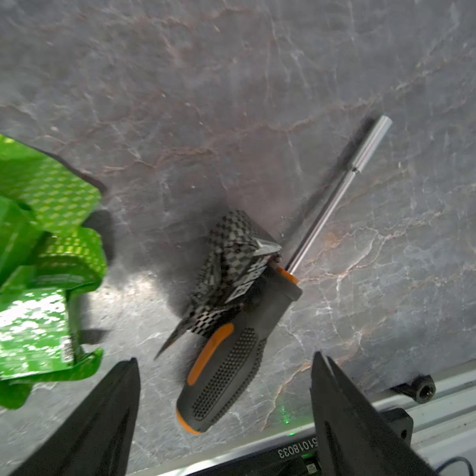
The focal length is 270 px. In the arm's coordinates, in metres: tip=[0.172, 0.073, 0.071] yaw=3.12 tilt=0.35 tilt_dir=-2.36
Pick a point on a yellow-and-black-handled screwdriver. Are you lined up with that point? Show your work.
Yellow-and-black-handled screwdriver: at (228, 362)
Where the gripper would land: (201, 315)
Gap right in the picture ≈ 0.014 m
Gap up in the picture ≈ -0.024 m
Picture right, in the arm's axes = (cos(yaw), sin(yaw)) = (cos(3.12), sin(3.12)) = (-1.000, 0.022)
Picture up, in the arm's axes = (-sin(yaw), cos(yaw)) = (-0.022, -1.000)
Move = gap right × picture right + gap up × picture up = 0.014 × (-1.000, 0.022) + (-0.024) × (-0.022, -1.000) = (-0.013, 0.024) m
New position = tip + move = (0.172, 0.073) + (-0.013, 0.024) = (0.159, 0.097) m
Distance to move = √((-0.013)² + 0.024²) = 0.027 m
Lined up (within 0.02 m)? 0.027 ≥ 0.02, so no
